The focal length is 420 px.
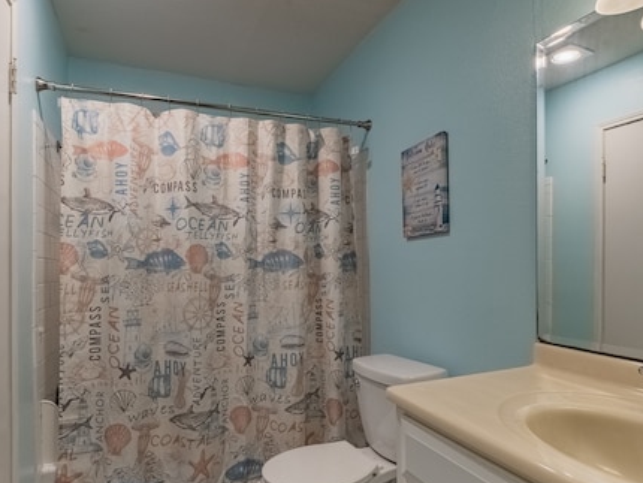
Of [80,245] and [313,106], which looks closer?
[80,245]

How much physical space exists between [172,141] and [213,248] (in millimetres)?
511

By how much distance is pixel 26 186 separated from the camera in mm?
1623

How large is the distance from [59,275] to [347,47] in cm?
181

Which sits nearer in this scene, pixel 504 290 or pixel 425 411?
pixel 425 411

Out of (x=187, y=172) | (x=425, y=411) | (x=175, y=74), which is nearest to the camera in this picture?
(x=425, y=411)

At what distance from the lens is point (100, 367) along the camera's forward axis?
182 cm

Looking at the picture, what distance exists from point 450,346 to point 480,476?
889 mm

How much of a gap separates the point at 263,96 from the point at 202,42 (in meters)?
0.62

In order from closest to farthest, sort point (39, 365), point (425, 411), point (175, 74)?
point (425, 411)
point (39, 365)
point (175, 74)

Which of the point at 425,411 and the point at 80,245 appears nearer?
the point at 425,411

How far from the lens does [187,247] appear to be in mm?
2003

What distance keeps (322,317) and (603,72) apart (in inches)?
61.1

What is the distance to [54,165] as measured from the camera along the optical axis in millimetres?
2058

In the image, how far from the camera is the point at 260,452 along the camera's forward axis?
6.54ft

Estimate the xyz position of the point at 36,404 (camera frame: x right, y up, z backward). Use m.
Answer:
(-1.08, -0.64, -1.68)

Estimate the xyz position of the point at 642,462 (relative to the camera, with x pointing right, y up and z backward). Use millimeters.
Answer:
(626, -431, -723)

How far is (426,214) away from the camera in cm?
171

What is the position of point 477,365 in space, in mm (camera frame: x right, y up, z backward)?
(552, -439, -1395)

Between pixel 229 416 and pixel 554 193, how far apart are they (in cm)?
167

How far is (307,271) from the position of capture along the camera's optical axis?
218cm

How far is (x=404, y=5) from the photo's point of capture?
194 cm

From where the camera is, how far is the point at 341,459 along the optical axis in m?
1.52
